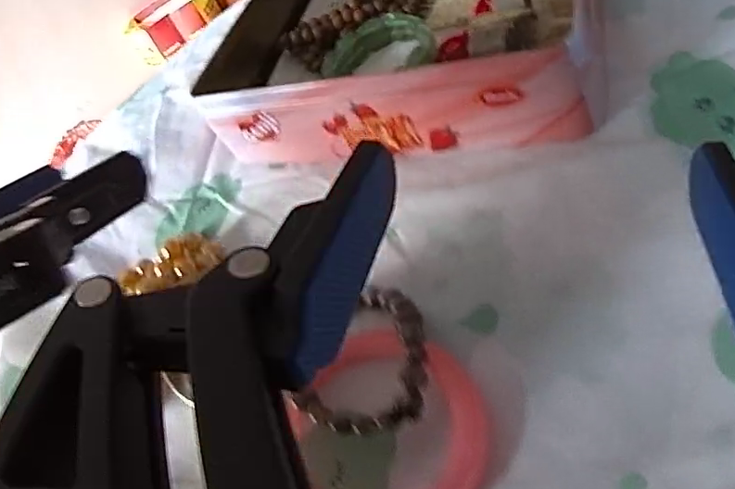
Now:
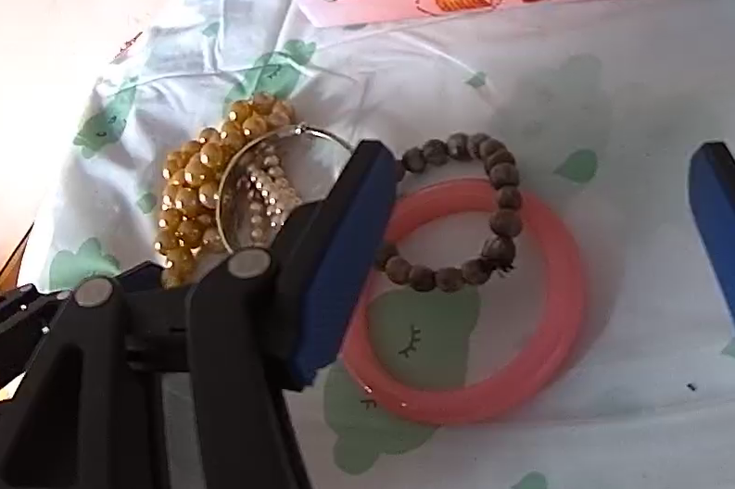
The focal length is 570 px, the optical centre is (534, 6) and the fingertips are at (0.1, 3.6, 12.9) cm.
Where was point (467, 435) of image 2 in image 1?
out of view
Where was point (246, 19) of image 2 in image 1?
[175, 149]
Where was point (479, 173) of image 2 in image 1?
[391, 325]
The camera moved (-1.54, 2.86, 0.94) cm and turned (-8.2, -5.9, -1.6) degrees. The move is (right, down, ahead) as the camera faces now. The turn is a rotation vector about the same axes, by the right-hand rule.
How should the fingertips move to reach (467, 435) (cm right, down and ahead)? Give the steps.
Same point in image 1: out of view, so can't triangulate
Estimated depth ≈ 11.6 cm
Right of the camera ≈ -1.7 cm
Down from the camera ≈ 11.2 cm
Offset = (right, down, depth) - fingertips = (-1.7, 11.2, 11.6) - (0.1, 3.6, 12.9) = (-1.8, 7.6, -1.3) cm
Between the fingers? no
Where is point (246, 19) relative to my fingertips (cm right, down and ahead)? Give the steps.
Same point in image 1: (175, 149)
Lens distortion: too large to triangulate
Estimated depth ≈ 29.7 cm
Right of the camera ≈ -16.5 cm
Down from the camera ≈ 0.8 cm
Offset = (right, down, depth) - fingertips = (-16.5, 0.8, 29.7) - (0.1, 3.6, 12.9) = (-16.6, -2.8, 16.8) cm
Between the fingers? no
